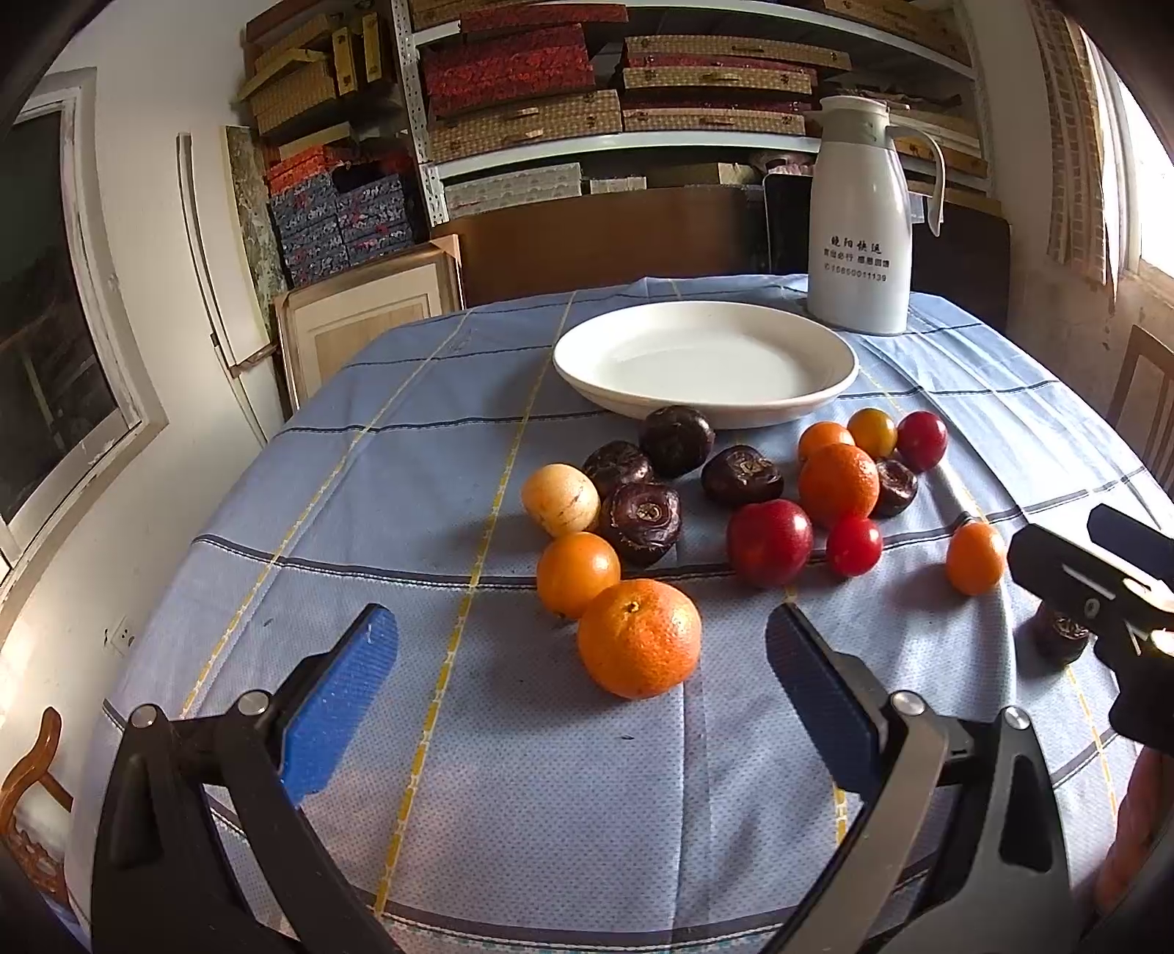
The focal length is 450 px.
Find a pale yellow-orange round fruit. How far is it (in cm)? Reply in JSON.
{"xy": [560, 494], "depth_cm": 22.1}
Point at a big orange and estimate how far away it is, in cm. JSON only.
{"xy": [642, 627], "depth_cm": 14.9}
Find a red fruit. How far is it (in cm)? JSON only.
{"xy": [768, 538], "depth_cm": 18.2}
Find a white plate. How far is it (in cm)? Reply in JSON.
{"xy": [752, 365], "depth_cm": 37.5}
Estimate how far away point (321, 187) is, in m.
1.057
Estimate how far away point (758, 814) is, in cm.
11.6
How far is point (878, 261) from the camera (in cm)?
38.5
